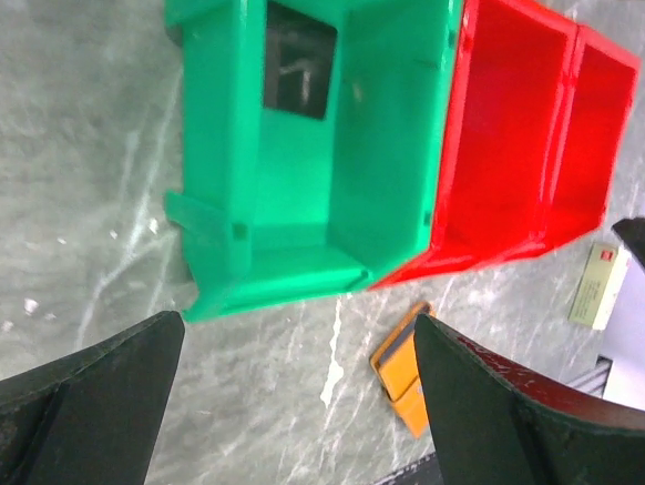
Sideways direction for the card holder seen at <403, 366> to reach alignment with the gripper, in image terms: left.
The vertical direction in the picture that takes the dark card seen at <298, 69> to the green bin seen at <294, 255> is down.
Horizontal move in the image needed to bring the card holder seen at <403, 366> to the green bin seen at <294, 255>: left.
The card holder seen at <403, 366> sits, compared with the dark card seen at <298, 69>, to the right in the photo.
